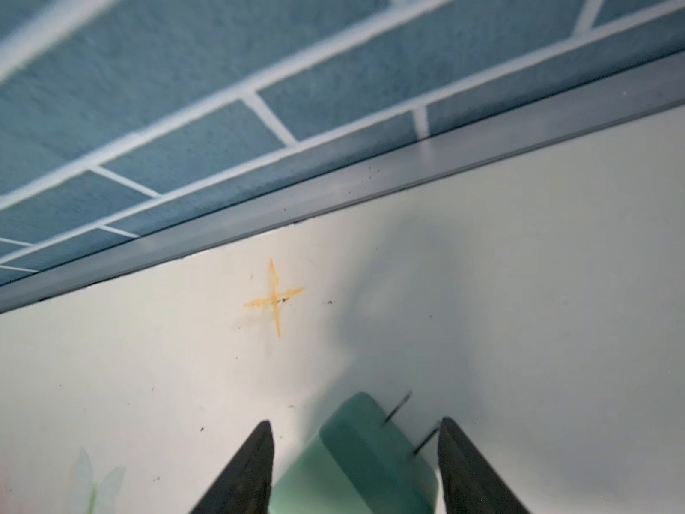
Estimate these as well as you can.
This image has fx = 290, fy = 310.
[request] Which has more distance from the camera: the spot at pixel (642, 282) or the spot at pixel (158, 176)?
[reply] the spot at pixel (158, 176)
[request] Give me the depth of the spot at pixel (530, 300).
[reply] about 10.5 centimetres
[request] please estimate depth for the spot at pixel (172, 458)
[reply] about 14.6 centimetres
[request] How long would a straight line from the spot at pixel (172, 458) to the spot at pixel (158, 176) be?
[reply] about 13.9 centimetres
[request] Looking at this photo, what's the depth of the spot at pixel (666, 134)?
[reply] about 10.3 centimetres
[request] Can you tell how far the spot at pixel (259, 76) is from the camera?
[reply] about 11.3 centimetres
